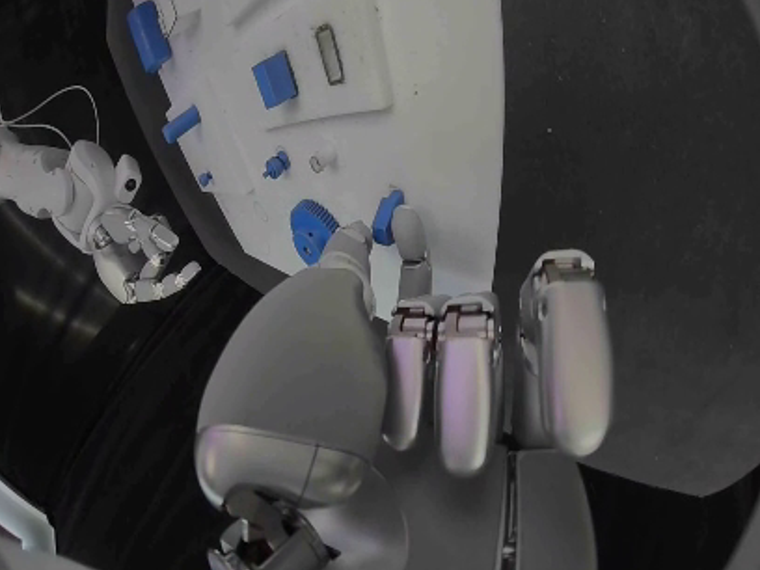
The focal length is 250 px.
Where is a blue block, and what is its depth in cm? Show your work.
Pixel: (274, 75)
Edges: (268, 60), (282, 102)
Span in the image = sqrt((282 - 268)^2 + (102 - 60)^2) = 44 px
True span: about 2.1 cm
Depth = focal length * true span / span in the image = 250 * 2.1 / 44 = 11.9 cm
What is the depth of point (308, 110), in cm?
13.3
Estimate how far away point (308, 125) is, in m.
0.150
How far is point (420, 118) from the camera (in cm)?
10.8
